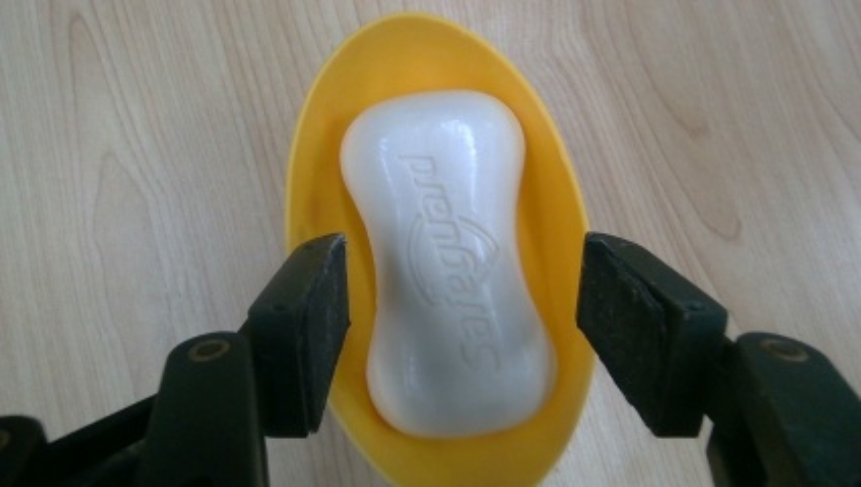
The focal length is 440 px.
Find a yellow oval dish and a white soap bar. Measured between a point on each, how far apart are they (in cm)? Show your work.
Yellow oval dish: at (313, 203), depth ~ 11.0 cm
White soap bar: at (453, 264), depth ~ 10.9 cm
Difference across the image ~ 3.8 cm
Depth difference = 11.0 - 10.9 = 0.1 cm
Distance = sqrt(difference across the image**2 + depth difference**2) = sqrt(3.8**2 + 0.1**2) = 3.8 cm
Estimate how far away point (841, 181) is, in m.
0.169
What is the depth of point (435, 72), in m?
0.139
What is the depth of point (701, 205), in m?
0.168
